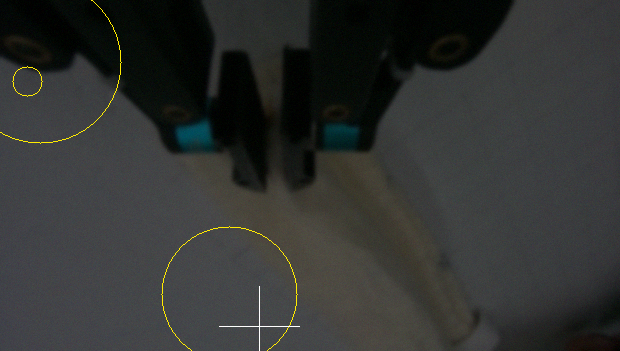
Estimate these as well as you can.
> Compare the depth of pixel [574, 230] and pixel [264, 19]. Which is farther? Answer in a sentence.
Of pixel [574, 230] and pixel [264, 19], the one with the larger depth is pixel [574, 230].
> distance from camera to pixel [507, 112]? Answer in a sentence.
Relative to the camera, pixel [507, 112] sits at a depth of 15.8cm.
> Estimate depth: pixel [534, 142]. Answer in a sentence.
Pixel [534, 142] lies at roughly 17.1cm from the camera.
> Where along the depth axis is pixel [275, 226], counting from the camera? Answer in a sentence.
The camera is separated from pixel [275, 226] by 14.9cm.
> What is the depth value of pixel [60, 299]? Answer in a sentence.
From the lens, pixel [60, 299] is about 16.1cm away.
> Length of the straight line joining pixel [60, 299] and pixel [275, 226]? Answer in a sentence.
In the real scene, pixel [60, 299] and pixel [275, 226] are separated by 11.8cm, point to point.
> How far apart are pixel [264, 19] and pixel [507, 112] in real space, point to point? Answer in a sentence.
A string stretched from pixel [264, 19] to pixel [507, 112] would measure 12.6cm.
